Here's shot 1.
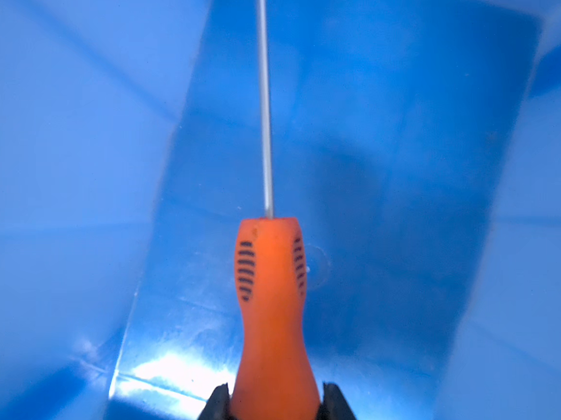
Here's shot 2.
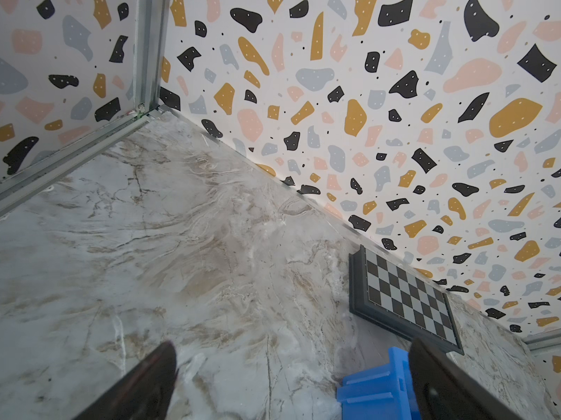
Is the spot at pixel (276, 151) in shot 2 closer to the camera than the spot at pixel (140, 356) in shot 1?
No
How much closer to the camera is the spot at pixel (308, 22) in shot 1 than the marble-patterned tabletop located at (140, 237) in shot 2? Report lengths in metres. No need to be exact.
0.19 m
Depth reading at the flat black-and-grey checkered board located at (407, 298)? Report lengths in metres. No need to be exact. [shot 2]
0.44 m
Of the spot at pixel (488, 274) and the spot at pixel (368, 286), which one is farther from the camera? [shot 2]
The spot at pixel (488, 274)
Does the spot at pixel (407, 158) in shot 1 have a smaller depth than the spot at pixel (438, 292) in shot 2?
Yes
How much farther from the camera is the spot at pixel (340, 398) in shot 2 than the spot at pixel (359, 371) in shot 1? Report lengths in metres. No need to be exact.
0.17 m
